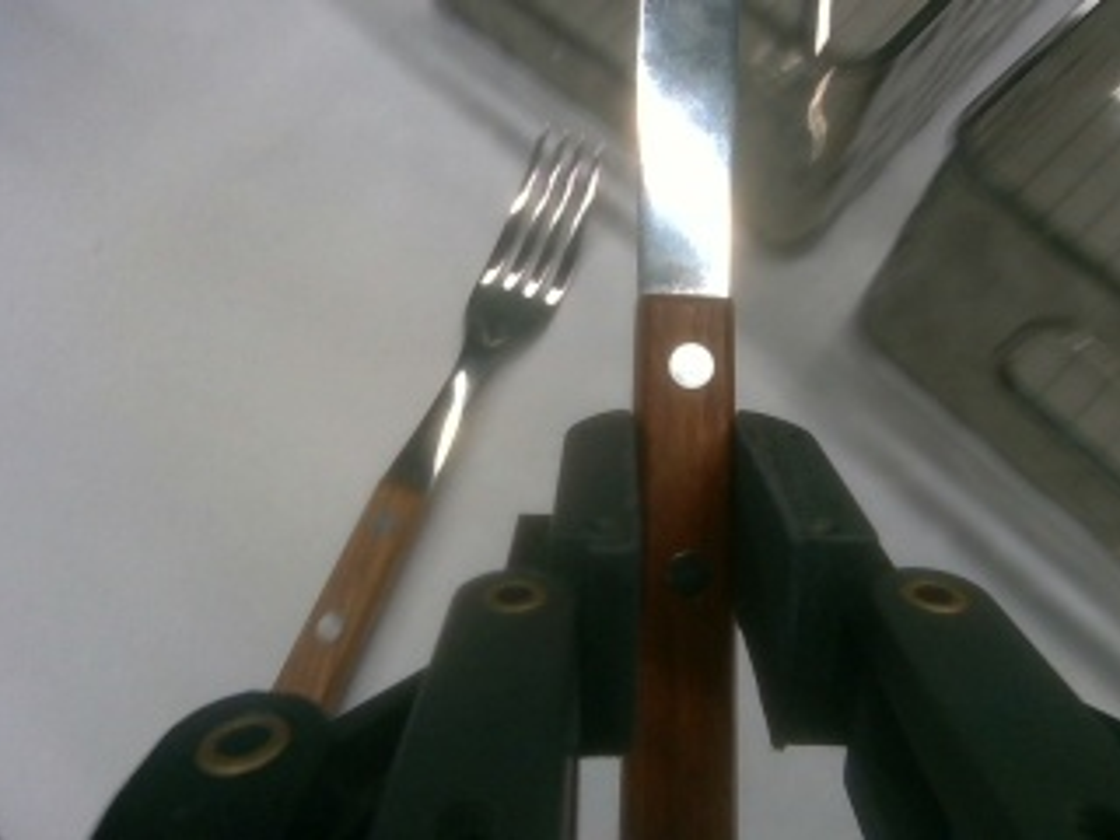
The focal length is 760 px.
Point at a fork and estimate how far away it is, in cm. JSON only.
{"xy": [519, 288], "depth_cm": 21.5}
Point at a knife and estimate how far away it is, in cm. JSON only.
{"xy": [680, 761], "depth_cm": 8.2}
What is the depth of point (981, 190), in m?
0.133
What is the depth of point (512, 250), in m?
0.219
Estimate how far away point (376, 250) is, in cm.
22.1
